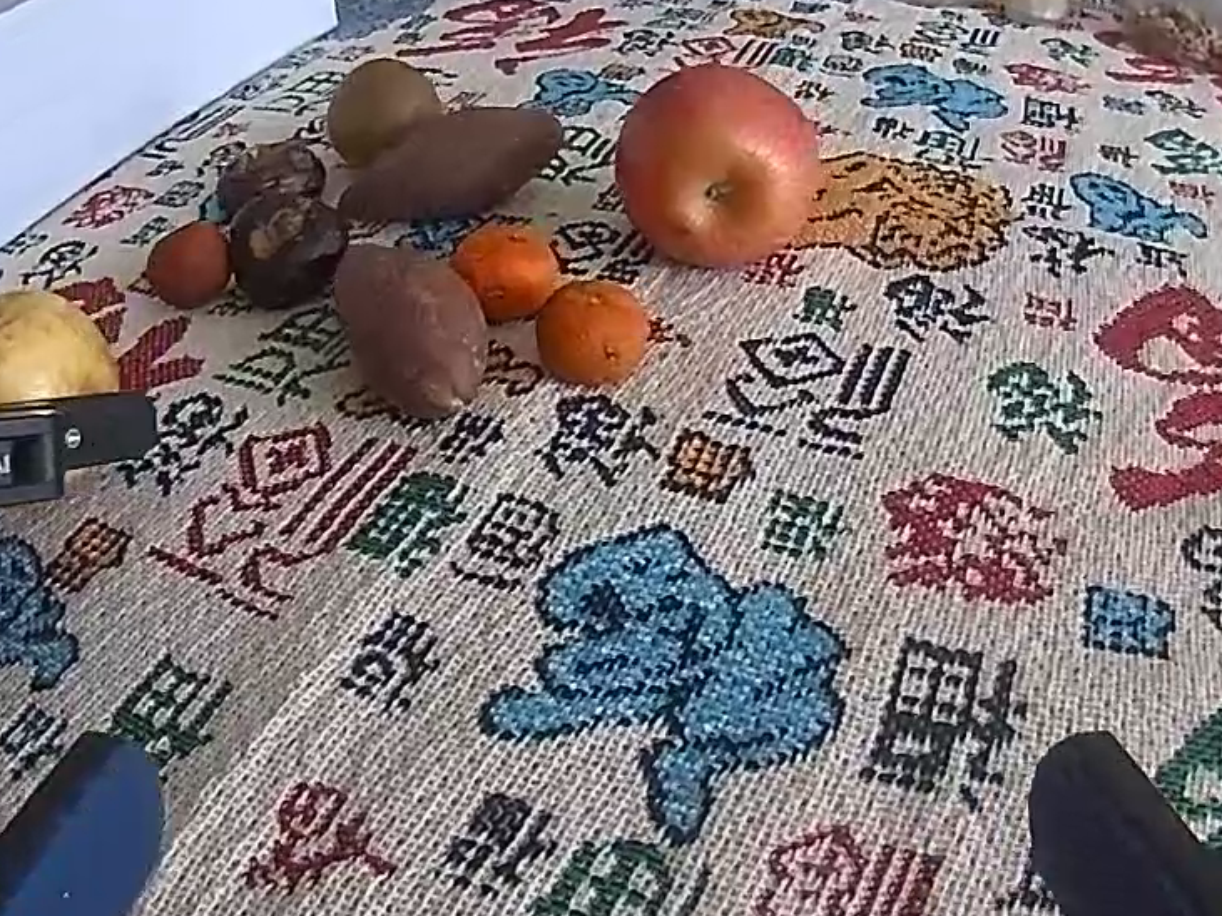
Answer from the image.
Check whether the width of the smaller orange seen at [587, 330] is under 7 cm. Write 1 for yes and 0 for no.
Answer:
1
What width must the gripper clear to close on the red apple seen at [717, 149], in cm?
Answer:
~6.5 cm
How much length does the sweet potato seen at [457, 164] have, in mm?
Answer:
~73 mm
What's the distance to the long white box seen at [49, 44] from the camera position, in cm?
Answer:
~39.4 cm
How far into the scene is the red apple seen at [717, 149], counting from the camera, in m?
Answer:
~0.306 m
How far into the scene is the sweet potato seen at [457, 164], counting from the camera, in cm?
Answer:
~36.5 cm
